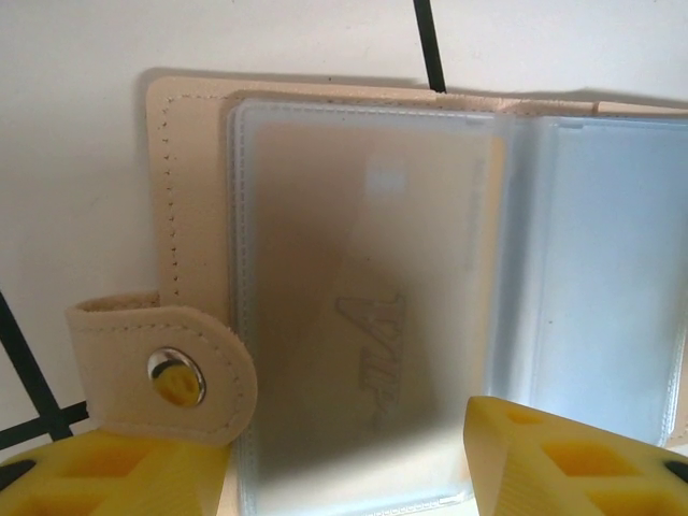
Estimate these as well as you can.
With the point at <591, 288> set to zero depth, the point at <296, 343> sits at -20 mm.
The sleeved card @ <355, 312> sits 91 mm from the camera.
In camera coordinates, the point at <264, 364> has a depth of 88 mm.
